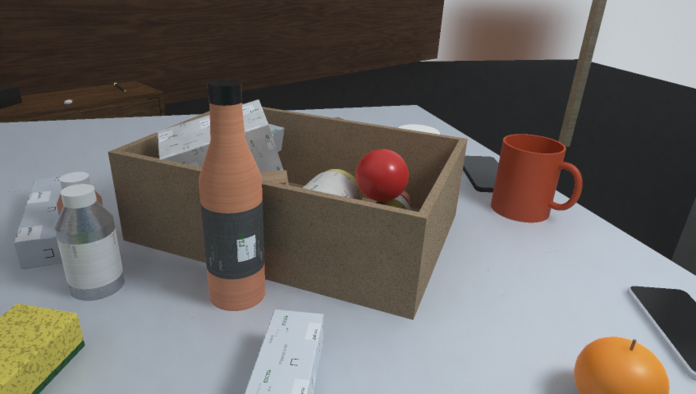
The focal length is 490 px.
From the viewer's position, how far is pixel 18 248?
54.8 cm

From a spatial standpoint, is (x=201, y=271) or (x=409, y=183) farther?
(x=409, y=183)

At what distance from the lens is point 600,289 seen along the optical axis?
1.891 ft

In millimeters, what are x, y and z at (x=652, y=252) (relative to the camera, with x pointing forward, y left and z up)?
(659, -409, -75)

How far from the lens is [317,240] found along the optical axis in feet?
1.690

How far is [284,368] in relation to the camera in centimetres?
39.0

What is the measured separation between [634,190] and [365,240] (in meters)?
2.355

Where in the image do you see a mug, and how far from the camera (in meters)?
(531, 178), 0.692 meters

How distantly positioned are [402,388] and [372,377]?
0.029m

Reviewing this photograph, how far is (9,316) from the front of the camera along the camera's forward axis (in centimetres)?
43.2

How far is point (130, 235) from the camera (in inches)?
24.32

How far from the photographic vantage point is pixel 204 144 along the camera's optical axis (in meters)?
0.566

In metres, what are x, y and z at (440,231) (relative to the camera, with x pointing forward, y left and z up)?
(0.587, -0.110, -0.042)

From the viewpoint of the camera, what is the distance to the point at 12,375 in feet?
1.229

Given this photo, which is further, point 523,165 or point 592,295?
point 523,165

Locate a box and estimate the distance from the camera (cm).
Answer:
(39, 226), 57.8 cm

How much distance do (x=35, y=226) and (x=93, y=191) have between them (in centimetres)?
14.8

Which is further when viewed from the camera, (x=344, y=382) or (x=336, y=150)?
(x=336, y=150)

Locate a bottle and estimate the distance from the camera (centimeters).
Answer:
(231, 205), 45.8 centimeters

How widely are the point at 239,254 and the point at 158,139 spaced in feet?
0.667
